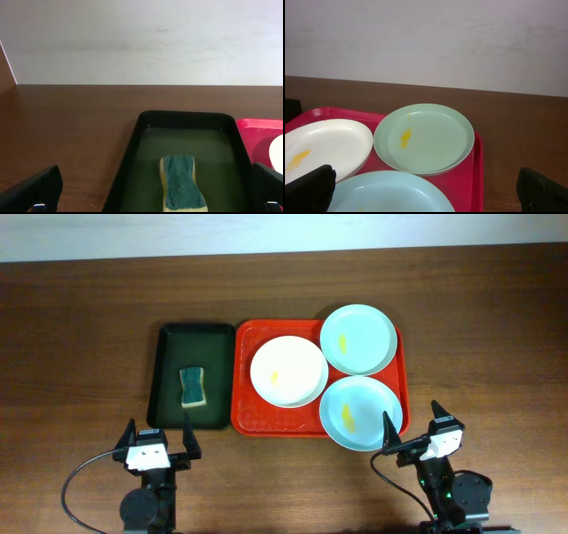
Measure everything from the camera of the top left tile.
For alignment with the sponge at (181, 182), the direction of travel is right.
Along the gripper's pointing direction, the sponge at (181, 182) lies ahead of the fingertips by 11.5 cm.
